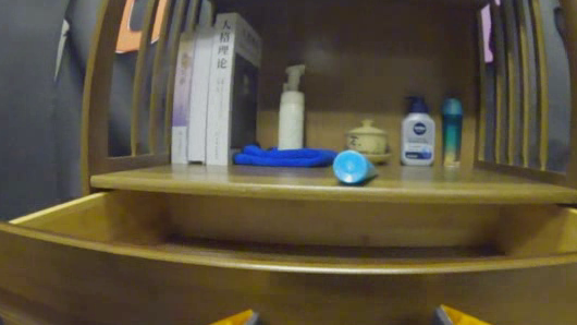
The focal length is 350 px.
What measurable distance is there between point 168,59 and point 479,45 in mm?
564

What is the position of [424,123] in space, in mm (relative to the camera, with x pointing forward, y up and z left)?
(589, 81, -239)

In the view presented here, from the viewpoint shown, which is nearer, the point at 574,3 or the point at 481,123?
the point at 574,3

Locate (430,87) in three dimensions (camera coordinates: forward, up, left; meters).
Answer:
(0.619, 0.168, -0.266)

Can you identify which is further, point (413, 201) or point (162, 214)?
point (162, 214)

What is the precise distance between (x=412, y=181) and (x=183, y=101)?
0.369m

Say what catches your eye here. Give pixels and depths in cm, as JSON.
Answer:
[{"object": "countertop", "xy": [492, 188], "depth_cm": 30.3}, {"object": "white pump bottle", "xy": [292, 109], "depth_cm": 61.9}, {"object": "white-and-blue bottle", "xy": [417, 133], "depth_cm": 59.4}, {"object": "small ceramic pot", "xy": [367, 139], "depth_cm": 56.9}, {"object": "blue cloth", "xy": [283, 157], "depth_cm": 52.7}]

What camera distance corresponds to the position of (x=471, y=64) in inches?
23.53

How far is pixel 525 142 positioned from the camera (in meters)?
0.402

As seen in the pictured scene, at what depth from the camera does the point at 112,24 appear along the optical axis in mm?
353

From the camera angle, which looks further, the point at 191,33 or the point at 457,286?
the point at 191,33

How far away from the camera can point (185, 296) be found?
6.18 inches

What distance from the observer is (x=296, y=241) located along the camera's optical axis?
18.93 inches

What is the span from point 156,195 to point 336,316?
0.383 meters

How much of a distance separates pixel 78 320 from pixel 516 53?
617 millimetres

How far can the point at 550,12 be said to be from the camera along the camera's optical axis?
77.0 cm

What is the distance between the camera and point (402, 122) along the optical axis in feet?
2.003

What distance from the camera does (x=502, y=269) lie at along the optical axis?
0.137m
